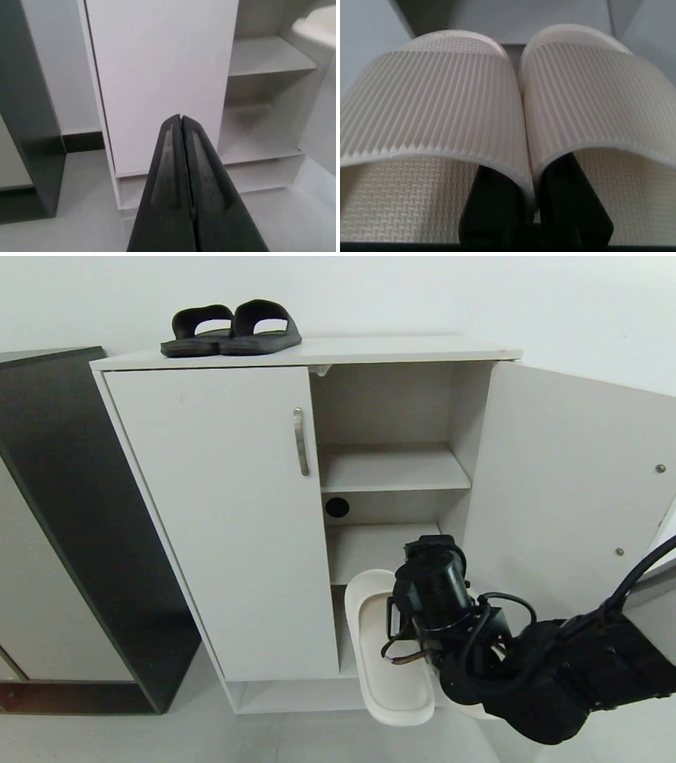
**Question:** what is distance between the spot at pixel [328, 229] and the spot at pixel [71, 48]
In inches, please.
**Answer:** About 23.5 inches.

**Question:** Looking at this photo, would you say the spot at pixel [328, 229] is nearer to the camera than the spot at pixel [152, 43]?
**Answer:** Nope.

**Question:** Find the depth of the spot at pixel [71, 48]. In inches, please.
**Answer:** About 20.9 inches.

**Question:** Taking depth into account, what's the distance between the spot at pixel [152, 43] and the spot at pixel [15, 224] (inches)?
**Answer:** About 17.1 inches.

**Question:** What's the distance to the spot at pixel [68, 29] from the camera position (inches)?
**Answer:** About 20.0 inches.

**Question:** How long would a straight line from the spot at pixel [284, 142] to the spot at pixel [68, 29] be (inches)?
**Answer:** About 18.3 inches.

